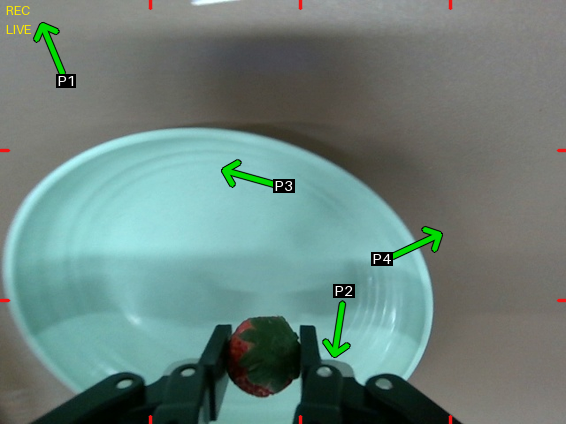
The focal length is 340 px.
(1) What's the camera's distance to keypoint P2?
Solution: Around 19.5 centimetres.
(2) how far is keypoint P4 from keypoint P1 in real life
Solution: About 19.0 centimetres, straight-line.
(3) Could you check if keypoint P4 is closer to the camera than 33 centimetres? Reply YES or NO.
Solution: YES
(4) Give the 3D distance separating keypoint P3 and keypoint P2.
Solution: It comes to 12.3 centimetres.
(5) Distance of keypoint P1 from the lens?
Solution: Roughly 13.0 centimetres from the viewpoint.
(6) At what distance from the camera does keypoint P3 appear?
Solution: 14.7 centimetres or so.
